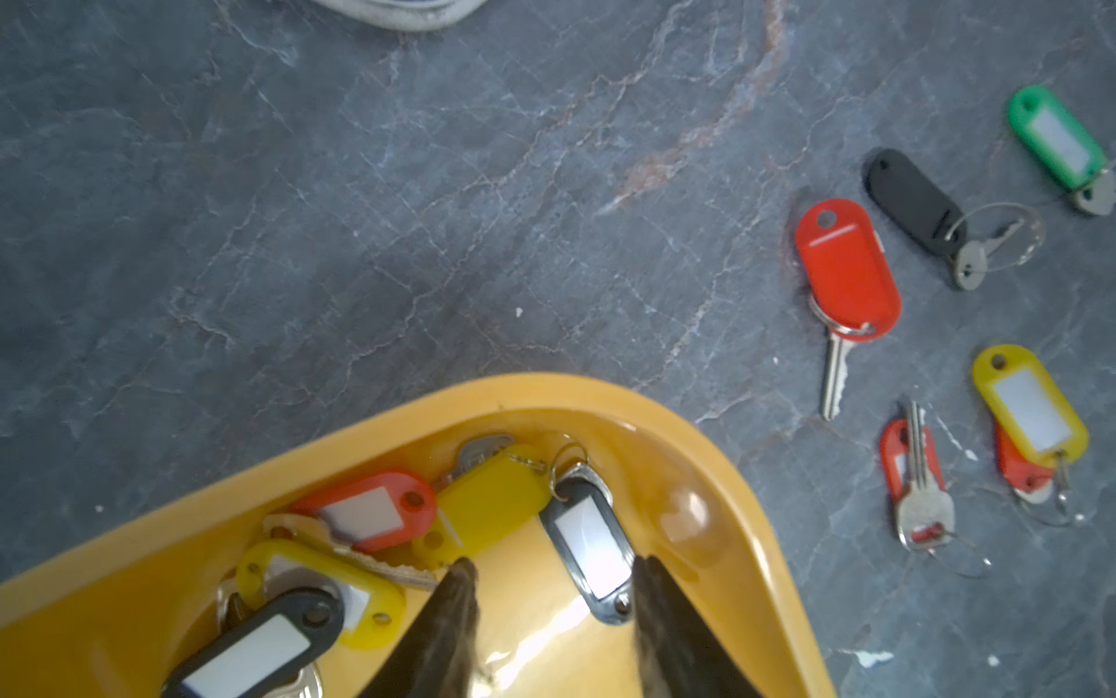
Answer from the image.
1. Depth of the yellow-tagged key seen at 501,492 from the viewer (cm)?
~12.6 centimeters
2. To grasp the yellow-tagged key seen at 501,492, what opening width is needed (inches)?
~0.9 inches
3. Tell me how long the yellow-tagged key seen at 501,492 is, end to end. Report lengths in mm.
~48 millimeters
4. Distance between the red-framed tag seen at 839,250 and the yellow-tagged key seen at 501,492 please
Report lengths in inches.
~5.6 inches
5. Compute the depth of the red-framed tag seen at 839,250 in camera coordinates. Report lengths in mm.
~140 millimeters
